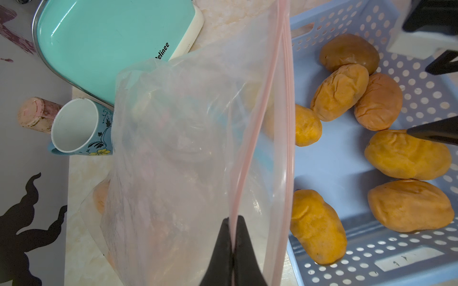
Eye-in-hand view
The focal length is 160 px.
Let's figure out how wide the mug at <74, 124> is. 3.4 inches.
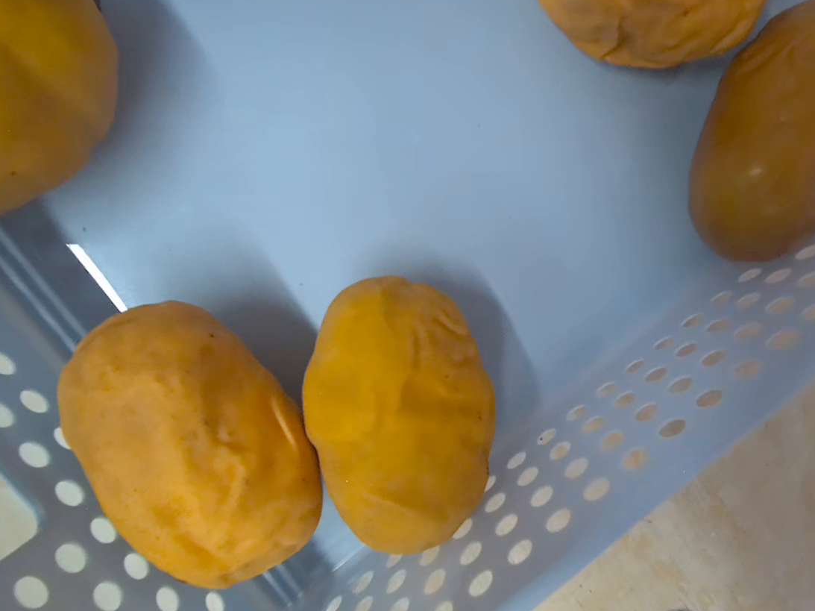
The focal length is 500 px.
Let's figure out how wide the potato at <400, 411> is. 2.4 inches.
